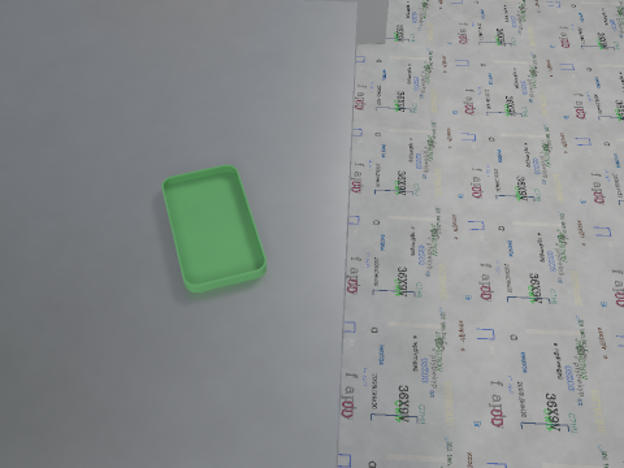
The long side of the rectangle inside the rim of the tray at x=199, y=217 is 17 cm.
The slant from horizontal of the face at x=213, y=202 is 0 degrees.
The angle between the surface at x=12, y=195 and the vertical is 90 degrees.
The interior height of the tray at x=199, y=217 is 1 cm.
